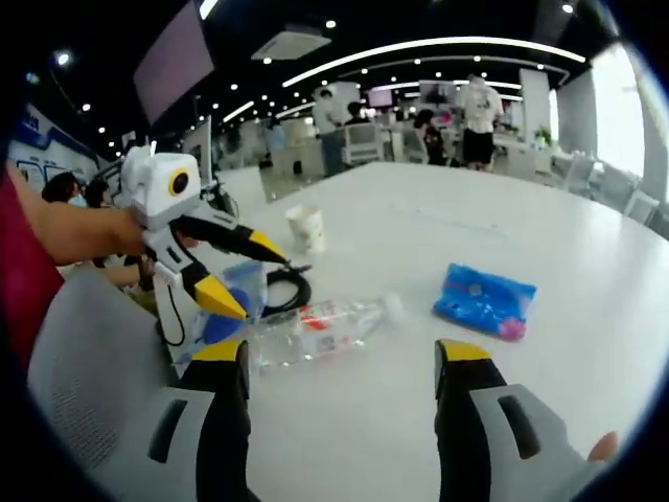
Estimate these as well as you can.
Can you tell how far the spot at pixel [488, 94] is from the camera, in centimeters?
~160.2 cm
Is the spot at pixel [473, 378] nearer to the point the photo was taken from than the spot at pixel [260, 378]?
yes
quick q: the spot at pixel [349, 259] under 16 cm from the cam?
no
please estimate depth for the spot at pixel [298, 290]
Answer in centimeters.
~32.8 cm
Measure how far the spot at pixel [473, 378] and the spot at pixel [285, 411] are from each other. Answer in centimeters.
~19.0 cm
